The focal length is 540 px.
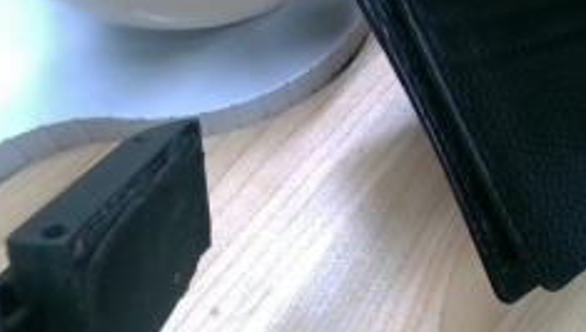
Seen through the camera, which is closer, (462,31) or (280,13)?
(462,31)

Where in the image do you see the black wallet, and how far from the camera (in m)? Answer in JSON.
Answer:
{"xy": [547, 101], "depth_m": 0.133}

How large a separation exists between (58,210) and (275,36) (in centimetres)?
13.7

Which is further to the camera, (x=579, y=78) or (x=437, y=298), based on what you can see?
(x=437, y=298)

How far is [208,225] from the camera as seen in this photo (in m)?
0.103

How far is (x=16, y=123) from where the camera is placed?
186mm

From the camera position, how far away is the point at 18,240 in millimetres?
68

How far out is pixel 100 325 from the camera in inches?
2.83

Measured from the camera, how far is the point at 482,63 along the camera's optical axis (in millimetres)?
129

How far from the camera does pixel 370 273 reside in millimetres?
171

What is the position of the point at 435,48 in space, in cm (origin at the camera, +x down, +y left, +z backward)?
(-2.8, -3.4, -12.4)

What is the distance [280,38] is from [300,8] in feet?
0.052

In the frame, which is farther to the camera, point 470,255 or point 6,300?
point 470,255

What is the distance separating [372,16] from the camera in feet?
0.415

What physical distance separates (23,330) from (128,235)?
1.5 centimetres

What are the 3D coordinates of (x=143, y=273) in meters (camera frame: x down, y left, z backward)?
(0.015, 0.020, -0.081)

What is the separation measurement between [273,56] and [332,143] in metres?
0.038

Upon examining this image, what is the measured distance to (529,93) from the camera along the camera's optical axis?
132 mm
